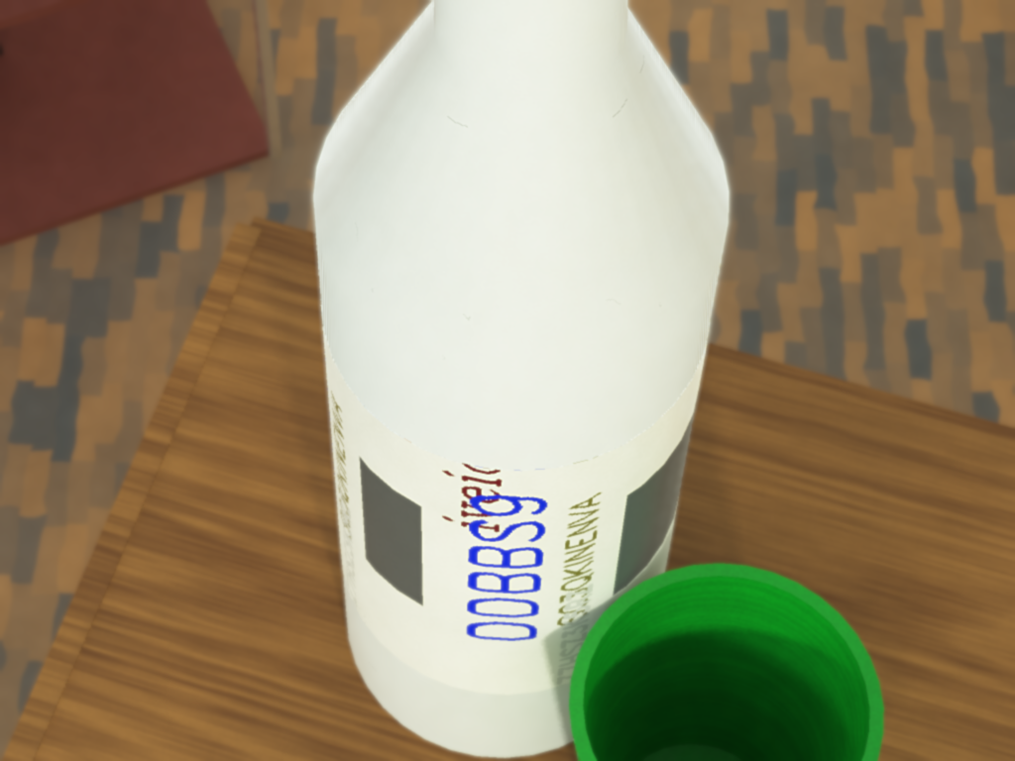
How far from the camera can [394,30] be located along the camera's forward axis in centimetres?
210.4

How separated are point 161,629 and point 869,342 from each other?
4.610ft

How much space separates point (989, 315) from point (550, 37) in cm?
163.4

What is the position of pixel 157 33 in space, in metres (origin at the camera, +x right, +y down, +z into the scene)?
(-0.293, -0.290, 2.084)

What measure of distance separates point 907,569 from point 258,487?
16.5 centimetres

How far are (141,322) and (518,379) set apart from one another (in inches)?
60.99

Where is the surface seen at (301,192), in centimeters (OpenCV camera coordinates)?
(-16.7, -15.2, 202.1)

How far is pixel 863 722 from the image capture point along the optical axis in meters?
0.53

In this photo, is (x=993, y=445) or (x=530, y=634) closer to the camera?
(x=530, y=634)

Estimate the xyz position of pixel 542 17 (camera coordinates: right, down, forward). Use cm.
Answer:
(0.5, -5.6, 38.4)

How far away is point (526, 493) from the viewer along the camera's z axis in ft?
1.56

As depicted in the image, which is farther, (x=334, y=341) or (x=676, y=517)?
(x=676, y=517)

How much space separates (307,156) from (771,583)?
153.6 centimetres

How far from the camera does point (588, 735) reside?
52.8 cm

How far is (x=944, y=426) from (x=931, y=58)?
150.4 centimetres

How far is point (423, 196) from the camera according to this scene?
420 millimetres

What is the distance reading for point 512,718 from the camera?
22.68 inches

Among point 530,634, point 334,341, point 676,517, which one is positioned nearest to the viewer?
point 334,341

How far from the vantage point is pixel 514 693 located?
562mm

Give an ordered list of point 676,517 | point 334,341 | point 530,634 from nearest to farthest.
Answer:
point 334,341, point 530,634, point 676,517

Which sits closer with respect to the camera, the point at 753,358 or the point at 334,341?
the point at 334,341

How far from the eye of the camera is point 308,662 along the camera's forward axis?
60.9cm

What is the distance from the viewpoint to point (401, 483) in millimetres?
487
